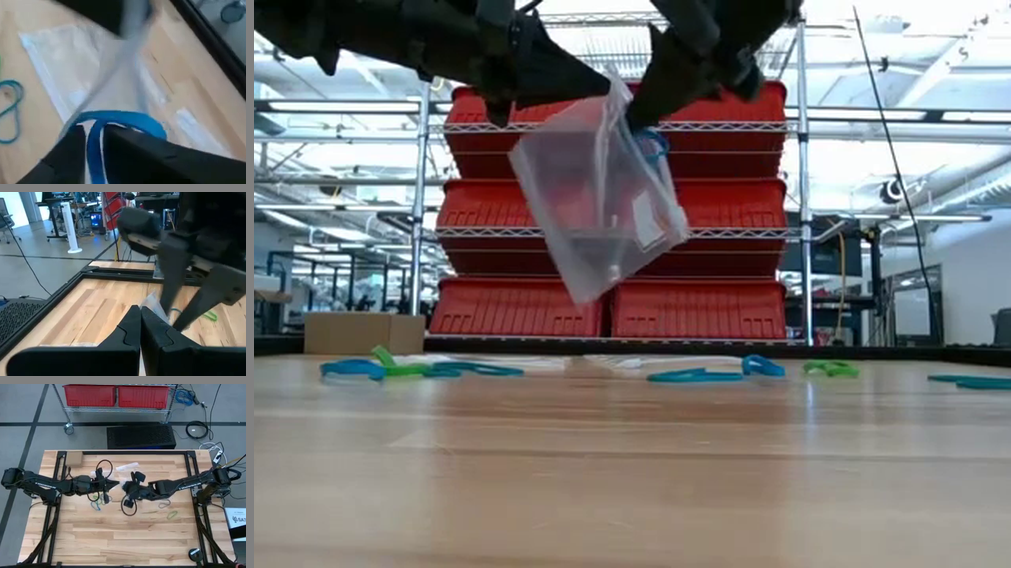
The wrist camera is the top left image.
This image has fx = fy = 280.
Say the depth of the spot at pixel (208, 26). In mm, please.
486 mm from the camera.
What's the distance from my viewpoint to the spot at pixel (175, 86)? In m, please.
I'd estimate 0.412 m.
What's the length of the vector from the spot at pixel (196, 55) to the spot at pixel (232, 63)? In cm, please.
Around 5.1 cm.
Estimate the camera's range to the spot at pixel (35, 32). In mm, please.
It's roughly 370 mm from the lens.
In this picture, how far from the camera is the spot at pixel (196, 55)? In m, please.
It's roughly 0.463 m from the lens.
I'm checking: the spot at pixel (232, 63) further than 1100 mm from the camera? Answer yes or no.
No
